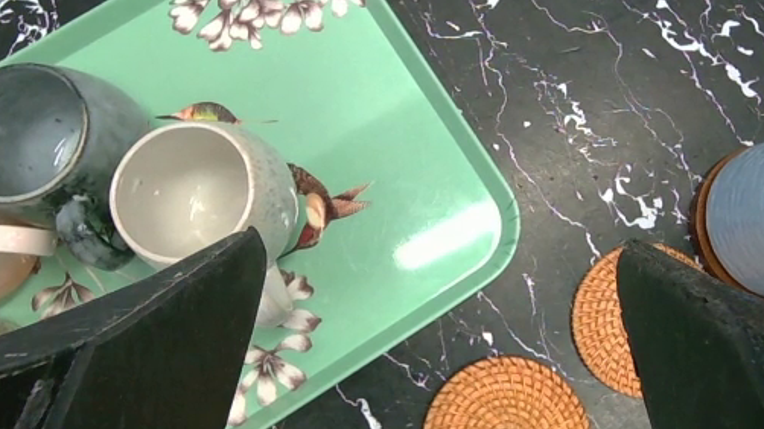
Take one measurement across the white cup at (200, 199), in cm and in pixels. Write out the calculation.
Physical size: about 10.3 cm
Edges: (123, 157), (287, 247)
Apparent size = sqrt((287 - 123)^2 + (247 - 157)^2) = 187 px
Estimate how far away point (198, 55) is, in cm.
42.3
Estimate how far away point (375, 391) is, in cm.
38.4
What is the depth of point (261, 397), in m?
0.380
